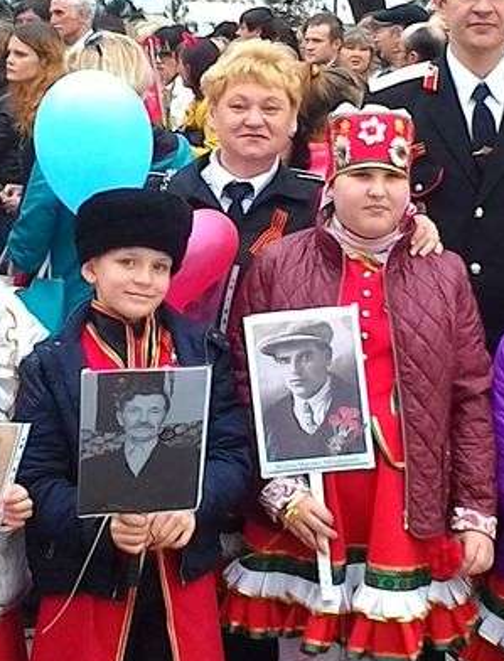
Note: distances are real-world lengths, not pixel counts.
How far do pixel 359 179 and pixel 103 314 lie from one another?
66cm

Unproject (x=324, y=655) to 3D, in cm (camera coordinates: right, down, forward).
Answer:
(17, 77, 332)

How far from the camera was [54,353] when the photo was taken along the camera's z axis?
2984 millimetres

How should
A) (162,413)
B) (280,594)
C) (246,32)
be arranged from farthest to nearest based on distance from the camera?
(246,32)
(280,594)
(162,413)

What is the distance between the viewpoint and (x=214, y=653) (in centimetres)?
311

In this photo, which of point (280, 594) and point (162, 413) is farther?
point (280, 594)

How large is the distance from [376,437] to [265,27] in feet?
21.7

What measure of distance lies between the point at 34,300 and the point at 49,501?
52.2 inches

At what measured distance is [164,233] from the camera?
2999 mm

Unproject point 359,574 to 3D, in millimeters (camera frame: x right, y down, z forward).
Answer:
(245, 554, 3193)

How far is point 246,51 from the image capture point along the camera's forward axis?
359 centimetres

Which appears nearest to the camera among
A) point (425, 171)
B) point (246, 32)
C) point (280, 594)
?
point (280, 594)

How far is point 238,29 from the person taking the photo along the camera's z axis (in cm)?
1087

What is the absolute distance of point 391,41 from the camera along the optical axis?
1011cm

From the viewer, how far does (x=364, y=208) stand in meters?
3.21

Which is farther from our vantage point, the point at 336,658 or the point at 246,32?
the point at 246,32

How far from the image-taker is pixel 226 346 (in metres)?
3.19

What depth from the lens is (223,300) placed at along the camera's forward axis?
3543mm

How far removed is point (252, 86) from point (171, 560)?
1208 millimetres

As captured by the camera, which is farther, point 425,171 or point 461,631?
point 425,171

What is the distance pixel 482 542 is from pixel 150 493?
833mm

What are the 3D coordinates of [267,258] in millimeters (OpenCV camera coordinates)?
(36, -168, 3332)

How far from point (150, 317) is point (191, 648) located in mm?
724
